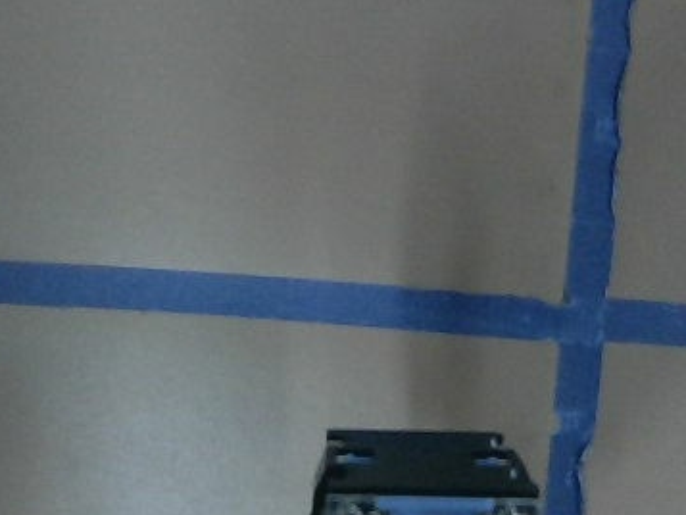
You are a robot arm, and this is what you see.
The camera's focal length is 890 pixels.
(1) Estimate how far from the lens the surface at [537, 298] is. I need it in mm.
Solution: about 199 millimetres
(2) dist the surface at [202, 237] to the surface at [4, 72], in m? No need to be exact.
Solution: about 0.06 metres
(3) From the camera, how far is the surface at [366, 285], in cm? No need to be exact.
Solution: about 20 centimetres
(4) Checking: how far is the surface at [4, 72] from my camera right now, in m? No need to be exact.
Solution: about 0.20 metres
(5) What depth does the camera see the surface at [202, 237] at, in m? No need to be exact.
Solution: about 0.20 metres
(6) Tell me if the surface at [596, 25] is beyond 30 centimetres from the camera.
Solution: no
